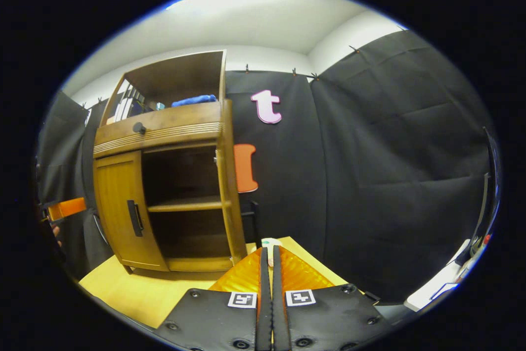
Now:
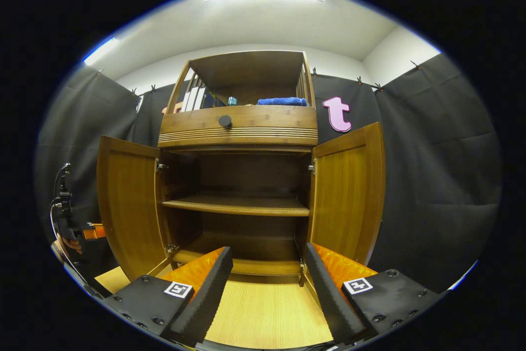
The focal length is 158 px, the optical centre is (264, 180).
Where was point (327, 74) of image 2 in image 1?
[260, 69]
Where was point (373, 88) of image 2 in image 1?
[309, 78]
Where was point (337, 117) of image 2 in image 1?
[266, 109]
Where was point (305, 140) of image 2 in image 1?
[207, 134]
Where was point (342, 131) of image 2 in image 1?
[272, 122]
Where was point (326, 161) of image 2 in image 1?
[219, 150]
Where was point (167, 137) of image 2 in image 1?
[99, 148]
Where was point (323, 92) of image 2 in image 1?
[253, 87]
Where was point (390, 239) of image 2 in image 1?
[341, 224]
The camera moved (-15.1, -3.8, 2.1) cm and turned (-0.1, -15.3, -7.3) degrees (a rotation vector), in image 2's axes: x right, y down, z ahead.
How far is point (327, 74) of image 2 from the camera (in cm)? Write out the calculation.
Same point in image 1: (260, 69)
Lens distortion: too large to triangulate
Depth by eye: about 97.4 cm
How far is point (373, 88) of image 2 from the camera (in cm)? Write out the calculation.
Same point in image 1: (309, 78)
Lens distortion: too large to triangulate
Depth by eye: about 92.3 cm
